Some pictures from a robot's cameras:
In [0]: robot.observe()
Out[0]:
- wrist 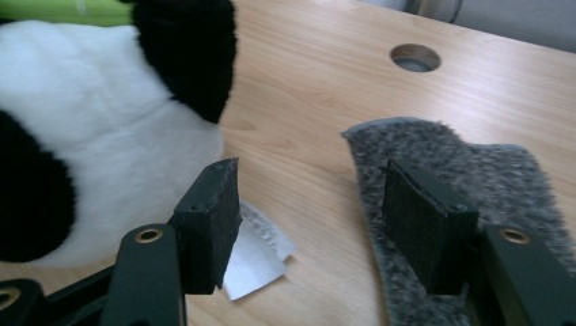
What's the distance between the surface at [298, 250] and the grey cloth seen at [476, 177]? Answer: About 11.1 centimeters.
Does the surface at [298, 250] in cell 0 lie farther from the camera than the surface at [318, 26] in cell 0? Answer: No.
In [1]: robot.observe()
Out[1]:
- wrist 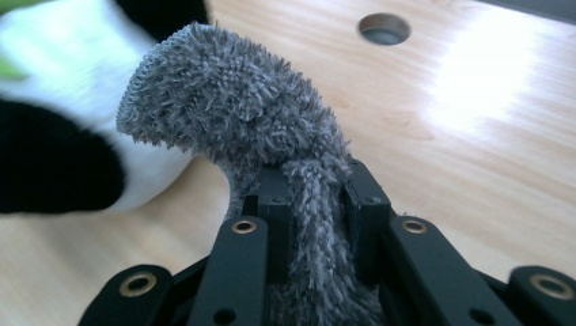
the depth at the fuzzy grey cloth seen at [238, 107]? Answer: About 9.0 centimeters.
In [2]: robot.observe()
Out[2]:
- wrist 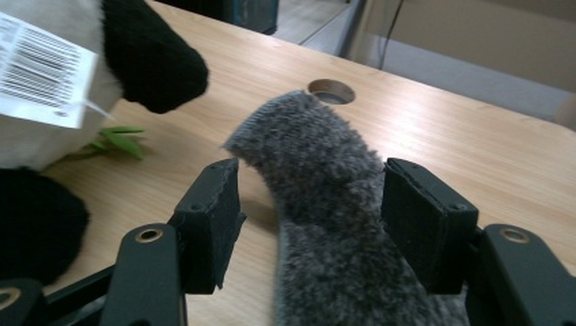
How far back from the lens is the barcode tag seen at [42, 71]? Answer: About 11.4 centimeters.
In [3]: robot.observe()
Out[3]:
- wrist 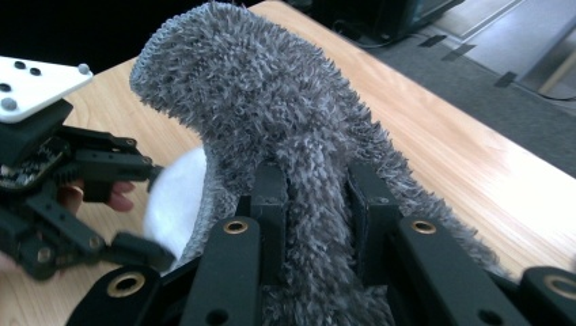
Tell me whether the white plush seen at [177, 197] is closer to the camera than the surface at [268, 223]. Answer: No.
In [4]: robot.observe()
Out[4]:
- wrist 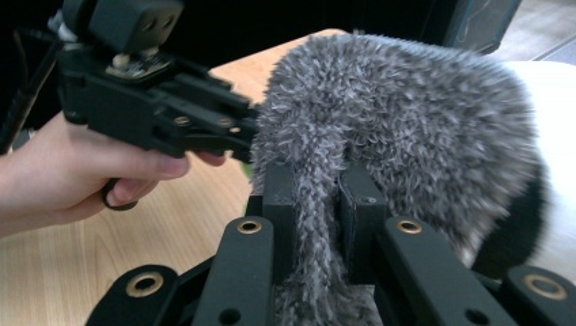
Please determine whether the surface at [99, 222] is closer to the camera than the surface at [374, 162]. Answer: No.
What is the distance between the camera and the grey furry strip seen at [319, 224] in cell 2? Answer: About 15.5 centimeters.
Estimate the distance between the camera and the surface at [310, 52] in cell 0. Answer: About 30.4 centimeters.
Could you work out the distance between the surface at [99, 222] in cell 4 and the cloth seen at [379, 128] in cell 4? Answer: About 29.3 centimeters.
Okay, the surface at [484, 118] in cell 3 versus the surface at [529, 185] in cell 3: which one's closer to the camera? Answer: The surface at [529, 185] in cell 3.
